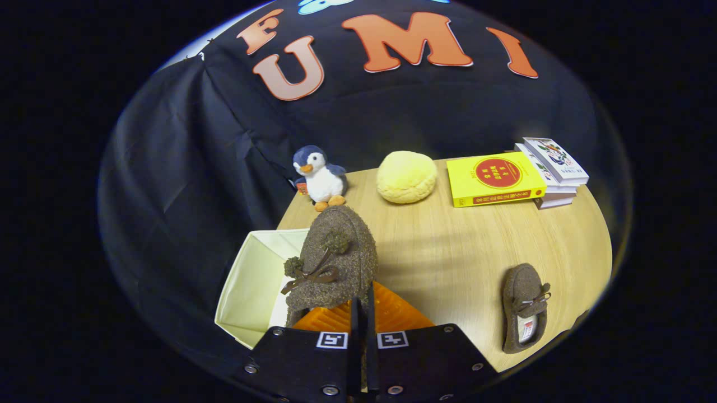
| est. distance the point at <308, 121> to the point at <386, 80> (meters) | 0.391 |
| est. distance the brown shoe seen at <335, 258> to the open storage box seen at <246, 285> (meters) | 0.326 |
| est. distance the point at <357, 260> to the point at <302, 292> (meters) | 0.047 |
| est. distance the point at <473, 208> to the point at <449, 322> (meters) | 0.316 |
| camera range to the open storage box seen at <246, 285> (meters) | 0.303 |
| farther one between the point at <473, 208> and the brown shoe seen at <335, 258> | point at <473, 208> |
